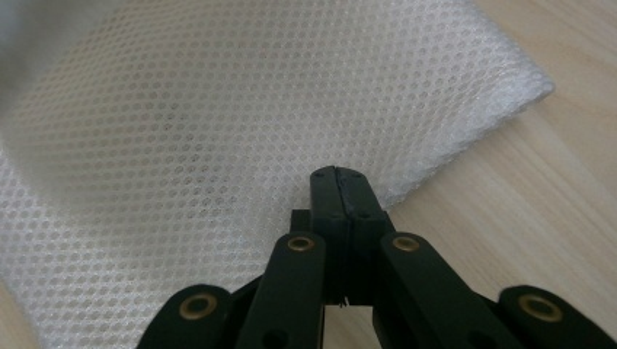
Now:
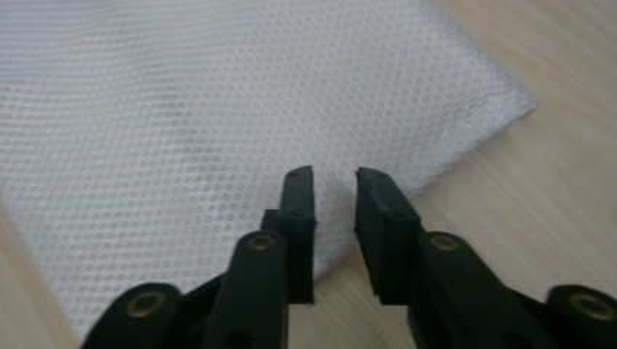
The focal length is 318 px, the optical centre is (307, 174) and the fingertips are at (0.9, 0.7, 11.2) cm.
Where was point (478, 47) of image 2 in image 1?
[574, 57]
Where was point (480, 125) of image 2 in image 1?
[598, 161]
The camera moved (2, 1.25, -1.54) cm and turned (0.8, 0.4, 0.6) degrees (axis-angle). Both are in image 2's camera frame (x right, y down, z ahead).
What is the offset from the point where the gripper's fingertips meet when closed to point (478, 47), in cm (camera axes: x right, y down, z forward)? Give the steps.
Match in image 1: (574, 57)
Lens distortion: small
With the camera's turn undone = (574, 57) rotated by (-0.8, -0.4, -0.6) degrees = (568, 60)
Disparity in x = 568 - 478 = 90 px
Pixels from centre = 568 - 307 = 261 px
Depth = (focal length * move right - pixels from centre * move ahead) / disparity = (318 * 2 - 261 * (-1.54)) / 90 = (636 - (-401.94)) / 90 = 1037.94 / 90 = 11.5 cm
Right of the camera = (x - centre x) * depth / focal length = (478 - 307) * 11.5 / 318 = 6.2 cm
Down from the camera = (y - centre y) * depth / focal length = (47 - 174) * 11.5 / 318 = -4.6 cm
Offset = (right, down, depth) - fingertips = (6.2, -4.6, 11.5) - (0.9, 0.7, 11.2) = (5.3, -5.3, 0.3) cm
Would the fingertips close on that exact spot? no
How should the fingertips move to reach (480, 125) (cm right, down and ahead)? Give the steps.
Match in image 1: (598, 161)
Lens distortion: small
With the camera's turn undone = (598, 161) rotated by (-0.8, -0.4, -0.6) degrees = (594, 162)
Disparity in x = 594 - 480 = 114 px
Pixels from centre = 594 - 307 = 287 px
Depth = (focal length * move right - pixels from centre * move ahead) / disparity = (318 * 2 - 287 * (-1.54)) / 114 = (636 - (-441.98)) / 114 = 1077.98 / 114 = 9.5 cm
Right of the camera = (x - centre x) * depth / focal length = (480 - 307) * 9.5 / 318 = 5.2 cm
Down from the camera = (y - centre y) * depth / focal length = (125 - 174) * 9.5 / 318 = -1.5 cm
Offset = (right, down, depth) - fingertips = (5.2, -1.5, 9.5) - (0.9, 0.7, 11.2) = (4.3, -2.2, -1.7) cm
Would the fingertips close on that exact spot? no
